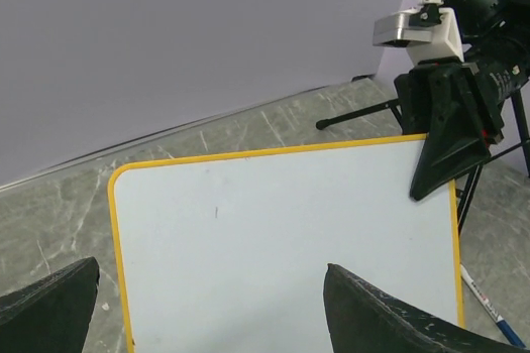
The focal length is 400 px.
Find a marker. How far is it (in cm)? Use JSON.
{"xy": [500, 321], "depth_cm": 52.3}
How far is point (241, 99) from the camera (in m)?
0.834
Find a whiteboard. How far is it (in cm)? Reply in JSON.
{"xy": [228, 238], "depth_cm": 39.5}
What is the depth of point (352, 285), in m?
0.119
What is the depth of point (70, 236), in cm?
58.6
